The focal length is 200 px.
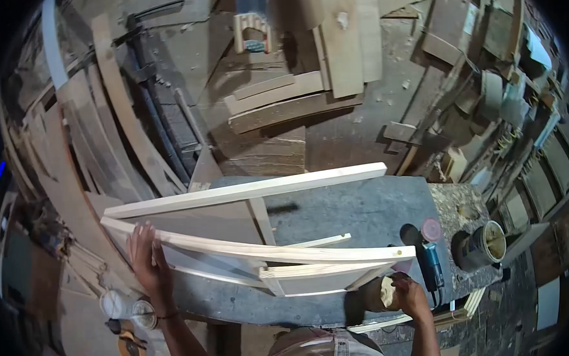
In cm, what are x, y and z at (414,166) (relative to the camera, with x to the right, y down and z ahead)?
(95.8, -9.2, 126.1)

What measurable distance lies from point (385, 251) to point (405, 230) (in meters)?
0.516

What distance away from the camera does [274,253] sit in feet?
0.975

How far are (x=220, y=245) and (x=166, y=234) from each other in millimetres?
113

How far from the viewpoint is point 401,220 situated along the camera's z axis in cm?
70.9

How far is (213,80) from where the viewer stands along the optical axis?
0.719m

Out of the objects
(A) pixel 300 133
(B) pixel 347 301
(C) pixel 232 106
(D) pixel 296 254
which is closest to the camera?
(D) pixel 296 254

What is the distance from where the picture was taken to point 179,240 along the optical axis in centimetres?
30.5

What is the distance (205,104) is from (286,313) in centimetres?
89.9

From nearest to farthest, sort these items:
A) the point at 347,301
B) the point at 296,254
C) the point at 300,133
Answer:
1. the point at 296,254
2. the point at 347,301
3. the point at 300,133

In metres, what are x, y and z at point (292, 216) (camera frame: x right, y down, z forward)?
(0.031, 0.148, 0.768)

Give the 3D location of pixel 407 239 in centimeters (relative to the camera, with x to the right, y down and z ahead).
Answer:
(48.1, 23.6, 64.7)

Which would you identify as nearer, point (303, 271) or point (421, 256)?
point (303, 271)

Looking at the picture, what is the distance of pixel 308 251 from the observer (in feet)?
0.968

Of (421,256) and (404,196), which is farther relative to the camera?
(404,196)

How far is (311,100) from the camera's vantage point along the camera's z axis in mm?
716

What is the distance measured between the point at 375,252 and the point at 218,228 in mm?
534

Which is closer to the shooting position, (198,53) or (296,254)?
(296,254)

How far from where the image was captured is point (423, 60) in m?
0.570

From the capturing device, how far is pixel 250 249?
299mm

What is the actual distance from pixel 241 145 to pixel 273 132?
0.224 meters

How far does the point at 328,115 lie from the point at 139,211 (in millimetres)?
794

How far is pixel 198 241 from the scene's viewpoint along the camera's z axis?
303mm
